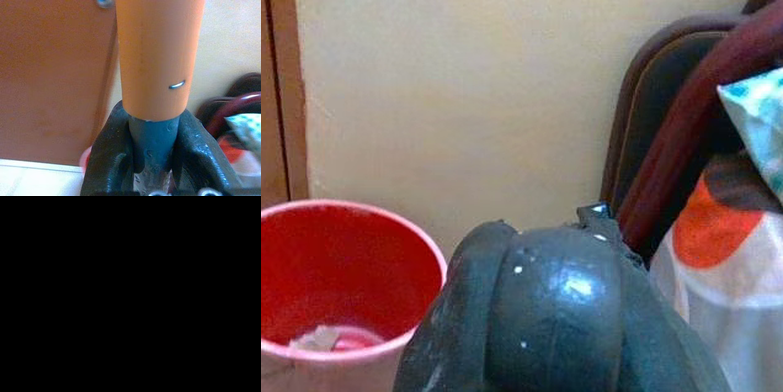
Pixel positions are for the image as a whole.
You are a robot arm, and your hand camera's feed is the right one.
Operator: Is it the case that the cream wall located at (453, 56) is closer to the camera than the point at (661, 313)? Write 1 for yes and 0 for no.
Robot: 0
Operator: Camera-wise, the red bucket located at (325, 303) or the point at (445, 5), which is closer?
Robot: The point at (445, 5)
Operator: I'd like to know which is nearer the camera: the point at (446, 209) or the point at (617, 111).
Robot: The point at (617, 111)
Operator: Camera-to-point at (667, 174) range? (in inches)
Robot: 22.6 inches
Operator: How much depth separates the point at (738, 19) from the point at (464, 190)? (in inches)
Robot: 7.3 inches
